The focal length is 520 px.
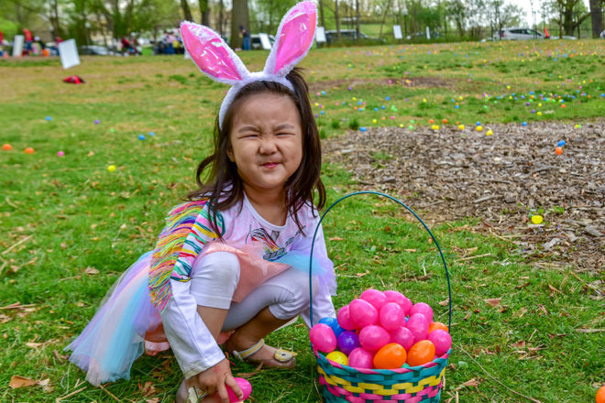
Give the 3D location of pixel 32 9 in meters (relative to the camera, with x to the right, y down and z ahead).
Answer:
(-21.25, -15.11, 40.94)

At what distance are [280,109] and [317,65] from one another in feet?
51.2

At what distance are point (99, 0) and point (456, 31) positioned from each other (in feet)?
77.3

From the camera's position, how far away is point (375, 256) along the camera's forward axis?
361 cm

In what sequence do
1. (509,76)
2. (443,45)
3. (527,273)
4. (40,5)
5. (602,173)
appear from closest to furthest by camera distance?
(527,273), (602,173), (509,76), (443,45), (40,5)

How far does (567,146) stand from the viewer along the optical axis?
5.36m

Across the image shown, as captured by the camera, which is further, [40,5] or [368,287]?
[40,5]

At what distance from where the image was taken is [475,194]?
4.53 m

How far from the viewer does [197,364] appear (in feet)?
6.59

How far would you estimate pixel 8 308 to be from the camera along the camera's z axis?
10.2 ft

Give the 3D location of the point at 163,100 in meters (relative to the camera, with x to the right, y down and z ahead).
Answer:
(-3.32, -2.42, 12.44)

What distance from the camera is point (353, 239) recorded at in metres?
3.90

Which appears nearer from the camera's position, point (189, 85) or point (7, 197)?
point (7, 197)

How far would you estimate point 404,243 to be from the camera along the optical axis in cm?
378

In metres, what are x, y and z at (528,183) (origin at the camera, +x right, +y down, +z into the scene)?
(1.96, -0.16, 4.52)

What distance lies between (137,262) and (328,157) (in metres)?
3.92

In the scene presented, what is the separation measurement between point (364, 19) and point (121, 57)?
3139cm

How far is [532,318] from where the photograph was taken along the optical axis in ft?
8.95

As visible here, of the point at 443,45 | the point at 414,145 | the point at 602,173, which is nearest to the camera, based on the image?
the point at 602,173

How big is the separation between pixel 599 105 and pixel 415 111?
3.04 meters

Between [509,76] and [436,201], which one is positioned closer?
[436,201]

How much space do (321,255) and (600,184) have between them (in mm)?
3006

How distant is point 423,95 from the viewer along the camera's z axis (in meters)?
11.0
